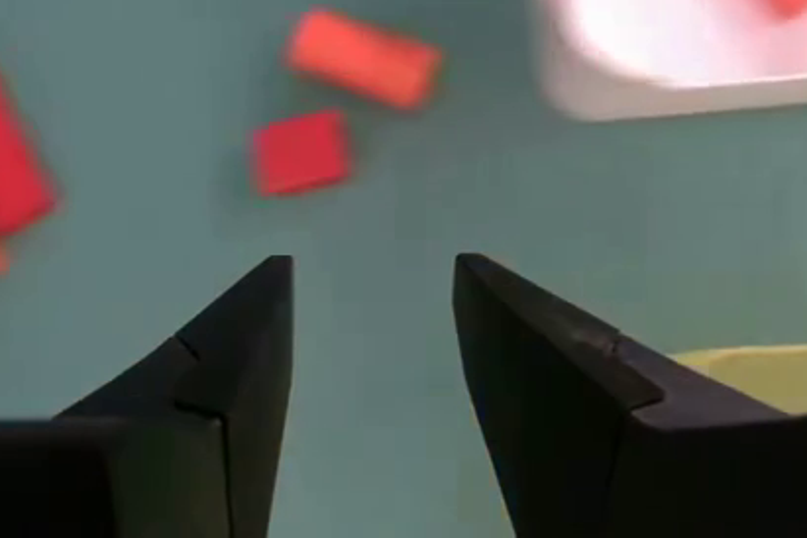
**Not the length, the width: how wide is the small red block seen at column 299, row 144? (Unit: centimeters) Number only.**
4.1

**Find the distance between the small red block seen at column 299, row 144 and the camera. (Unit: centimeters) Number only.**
28.1

